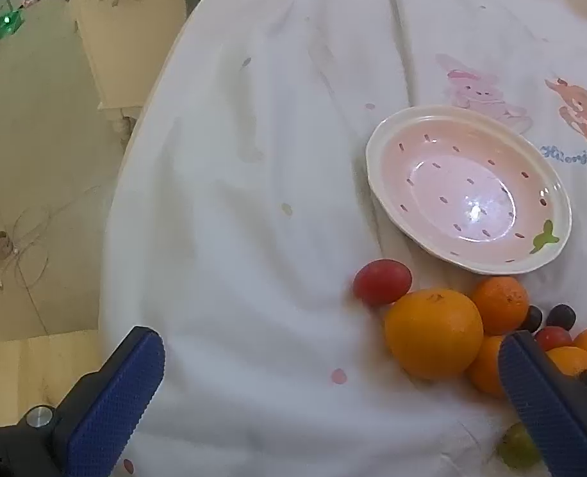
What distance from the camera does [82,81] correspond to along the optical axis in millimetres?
1246

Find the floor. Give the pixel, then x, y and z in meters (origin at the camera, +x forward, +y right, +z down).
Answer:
(27,168), at (1.021, -0.842, -0.206)

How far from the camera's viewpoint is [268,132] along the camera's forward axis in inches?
12.80

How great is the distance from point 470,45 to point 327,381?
20.16 inches

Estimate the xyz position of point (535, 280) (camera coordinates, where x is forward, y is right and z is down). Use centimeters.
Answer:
(28.2, 19.9, 3.7)

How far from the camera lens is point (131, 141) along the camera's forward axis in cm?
36.9

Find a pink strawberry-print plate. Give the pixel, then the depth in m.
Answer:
(552,193), 0.319 m

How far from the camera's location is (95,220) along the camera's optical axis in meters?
0.91

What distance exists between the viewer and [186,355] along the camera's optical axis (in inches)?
8.86

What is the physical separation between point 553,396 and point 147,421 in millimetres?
212

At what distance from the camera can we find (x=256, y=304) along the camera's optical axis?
0.812 ft

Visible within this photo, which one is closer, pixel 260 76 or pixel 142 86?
pixel 260 76

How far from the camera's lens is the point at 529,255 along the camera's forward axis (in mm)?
280

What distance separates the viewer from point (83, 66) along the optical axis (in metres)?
1.30

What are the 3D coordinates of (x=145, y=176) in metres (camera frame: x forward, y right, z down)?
(0.337, -0.134, -0.054)

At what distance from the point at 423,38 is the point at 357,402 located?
1.577ft

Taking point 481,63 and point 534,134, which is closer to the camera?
point 534,134

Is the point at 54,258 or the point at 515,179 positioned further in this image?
the point at 54,258

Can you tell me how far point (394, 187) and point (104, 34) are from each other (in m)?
0.82
